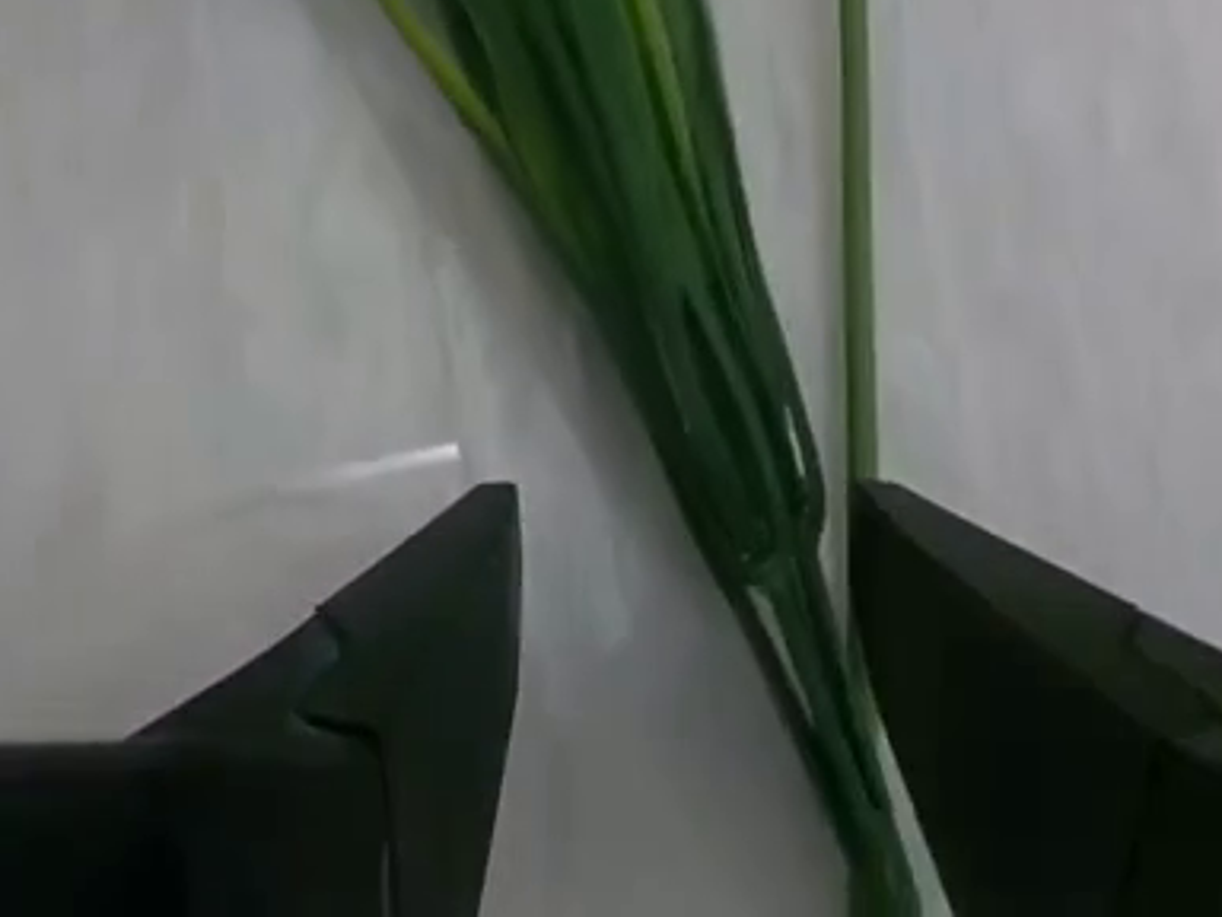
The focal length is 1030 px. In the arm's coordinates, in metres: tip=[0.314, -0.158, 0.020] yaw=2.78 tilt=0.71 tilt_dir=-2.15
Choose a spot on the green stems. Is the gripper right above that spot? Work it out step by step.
Green stems: at (663, 154)
Going straight down, the gripper lands at: (634, 555)
Offset right in the image ≈ -0.001 m
Offset up in the image ≈ 0.047 m
Image right, in the arm's axes = (cos(yaw), sin(yaw)) = (cos(2.78), sin(2.78)) = (-0.935, 0.354)
Image up, in the arm's axes = (-sin(yaw), cos(yaw)) = (-0.354, -0.935)
Move = offset right × image right + offset up × image up = -0.001 × (-0.935, 0.354) + 0.047 × (-0.354, -0.935) = (-0.016, -0.044) m
New position = tip + move = (0.314, -0.158) + (-0.016, -0.044) = (0.298, -0.202) m
Distance to move = √((-0.016)² + (-0.044)²) = 0.047 m
Lined up (within 0.02 m)? 0.047 ≥ 0.02, so no
